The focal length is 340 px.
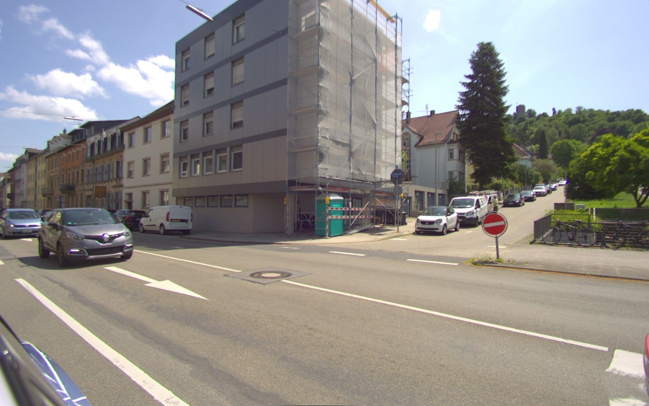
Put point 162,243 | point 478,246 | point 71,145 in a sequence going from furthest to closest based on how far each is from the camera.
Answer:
point 71,145, point 162,243, point 478,246

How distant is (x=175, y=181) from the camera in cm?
2673

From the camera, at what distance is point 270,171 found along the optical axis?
19.3m

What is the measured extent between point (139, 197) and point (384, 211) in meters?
23.8

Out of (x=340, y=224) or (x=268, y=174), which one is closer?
(x=340, y=224)

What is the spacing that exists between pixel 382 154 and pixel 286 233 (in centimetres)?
777

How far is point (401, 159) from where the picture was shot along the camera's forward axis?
76.4 feet

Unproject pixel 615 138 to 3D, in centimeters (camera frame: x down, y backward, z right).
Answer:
(-486, -2684, 2354)

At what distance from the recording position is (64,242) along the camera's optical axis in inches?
356

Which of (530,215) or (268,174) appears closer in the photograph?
(268,174)

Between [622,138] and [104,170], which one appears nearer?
[622,138]

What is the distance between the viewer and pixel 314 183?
19275 mm

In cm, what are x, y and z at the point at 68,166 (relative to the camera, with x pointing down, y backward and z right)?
(-522, -5164, -3837)

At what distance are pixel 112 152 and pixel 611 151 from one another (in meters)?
47.1

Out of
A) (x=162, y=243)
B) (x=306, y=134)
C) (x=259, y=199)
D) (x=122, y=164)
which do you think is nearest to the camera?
(x=162, y=243)

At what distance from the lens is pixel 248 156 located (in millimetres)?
20676

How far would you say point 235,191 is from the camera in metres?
21.6

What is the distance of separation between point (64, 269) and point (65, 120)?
81.8 ft

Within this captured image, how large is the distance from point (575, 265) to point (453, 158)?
4029 centimetres

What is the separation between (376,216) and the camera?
24.9 meters

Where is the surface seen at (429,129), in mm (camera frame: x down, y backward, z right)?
(-10333, -49809, 16282)

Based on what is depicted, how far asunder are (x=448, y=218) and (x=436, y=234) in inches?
45.2

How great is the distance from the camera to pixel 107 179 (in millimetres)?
39447
